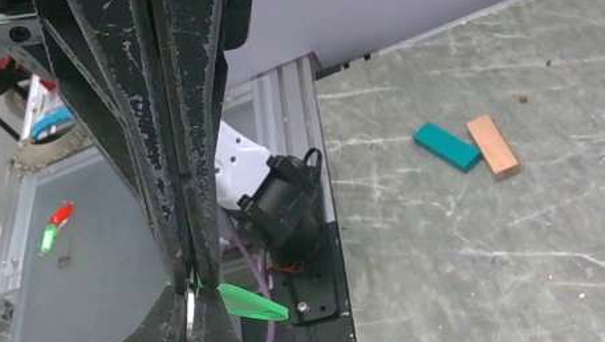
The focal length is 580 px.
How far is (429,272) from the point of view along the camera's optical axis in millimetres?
603

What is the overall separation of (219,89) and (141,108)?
0.02m

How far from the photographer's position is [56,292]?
78.2 centimetres

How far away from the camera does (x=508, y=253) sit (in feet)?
1.92

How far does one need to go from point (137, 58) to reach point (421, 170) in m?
0.58

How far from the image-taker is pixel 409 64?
770mm

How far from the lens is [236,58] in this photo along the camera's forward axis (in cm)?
83.6

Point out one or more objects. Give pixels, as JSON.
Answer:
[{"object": "keyring", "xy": [190, 305]}]

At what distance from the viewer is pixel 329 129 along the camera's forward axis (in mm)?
761

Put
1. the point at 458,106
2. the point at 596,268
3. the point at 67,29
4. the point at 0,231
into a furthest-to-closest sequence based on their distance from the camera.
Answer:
the point at 0,231
the point at 458,106
the point at 596,268
the point at 67,29

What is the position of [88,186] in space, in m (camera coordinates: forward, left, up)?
(0.883, 0.342, -0.023)

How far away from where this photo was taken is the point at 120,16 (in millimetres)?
116

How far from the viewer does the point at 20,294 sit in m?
0.81

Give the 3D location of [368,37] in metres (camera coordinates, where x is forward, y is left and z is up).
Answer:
(0.828, -0.085, 0.180)

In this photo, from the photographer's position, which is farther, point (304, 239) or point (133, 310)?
point (133, 310)

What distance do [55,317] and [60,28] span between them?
0.72 m

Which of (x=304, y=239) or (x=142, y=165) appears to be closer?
(x=142, y=165)

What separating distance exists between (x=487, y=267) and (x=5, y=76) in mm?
1189
